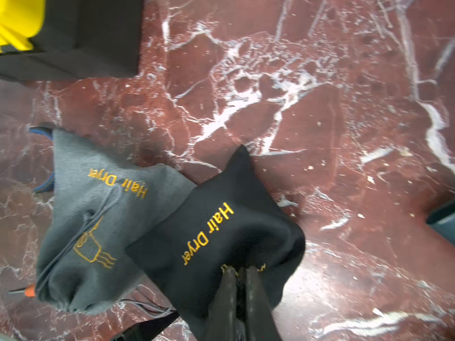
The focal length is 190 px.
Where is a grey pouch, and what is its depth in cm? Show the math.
Location: (114, 198)
Opposite edges: (71, 312), (124, 158)
Size in pixels = sqrt((124 - 71)^2 + (312 - 158)^2) = 163 px
True size: about 20.3 cm
Depth = focal length * true size / size in pixels = 190 * 20.3 / 163 = 23.7 cm
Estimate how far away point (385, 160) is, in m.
0.215
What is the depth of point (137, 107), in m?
0.314
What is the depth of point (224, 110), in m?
0.270
